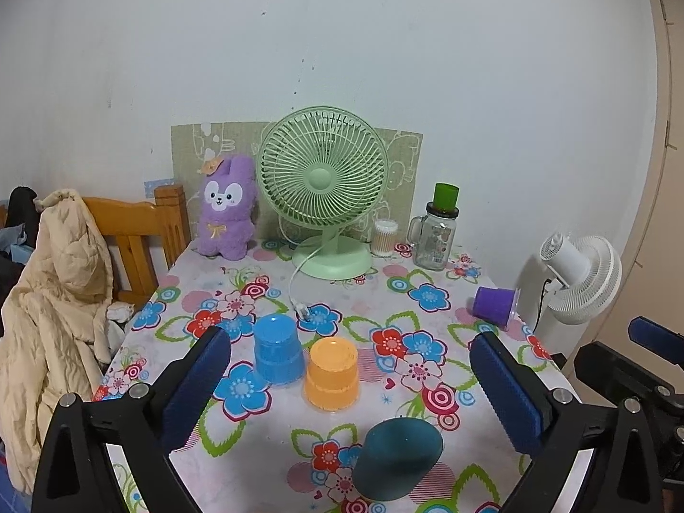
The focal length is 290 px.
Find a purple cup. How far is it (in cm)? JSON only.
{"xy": [494, 307], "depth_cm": 46.2}
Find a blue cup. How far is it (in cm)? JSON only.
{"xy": [279, 361], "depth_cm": 32.7}
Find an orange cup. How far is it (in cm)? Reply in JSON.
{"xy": [330, 387], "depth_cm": 29.8}
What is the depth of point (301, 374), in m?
0.366
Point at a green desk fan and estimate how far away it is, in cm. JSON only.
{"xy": [322, 160], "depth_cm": 44.4}
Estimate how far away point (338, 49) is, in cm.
54.1
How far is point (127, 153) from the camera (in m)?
0.570
